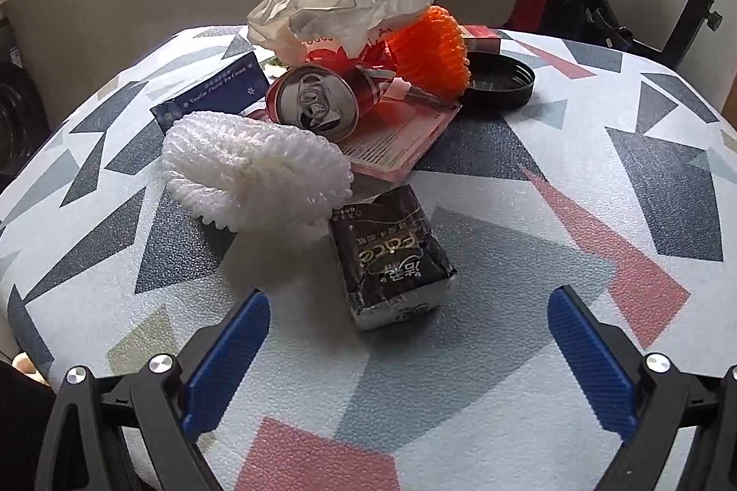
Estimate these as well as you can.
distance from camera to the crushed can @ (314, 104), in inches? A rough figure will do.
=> Close to 8 in.
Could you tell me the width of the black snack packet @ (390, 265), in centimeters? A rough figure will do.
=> It's about 4 cm across.
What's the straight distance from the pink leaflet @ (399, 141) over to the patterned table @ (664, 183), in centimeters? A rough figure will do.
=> Just about 20 cm.
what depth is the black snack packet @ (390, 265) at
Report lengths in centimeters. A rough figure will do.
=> Roughly 15 cm from the viewpoint.
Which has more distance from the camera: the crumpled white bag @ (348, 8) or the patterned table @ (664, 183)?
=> It would be the patterned table.
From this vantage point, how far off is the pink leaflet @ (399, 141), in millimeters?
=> Around 224 mm.
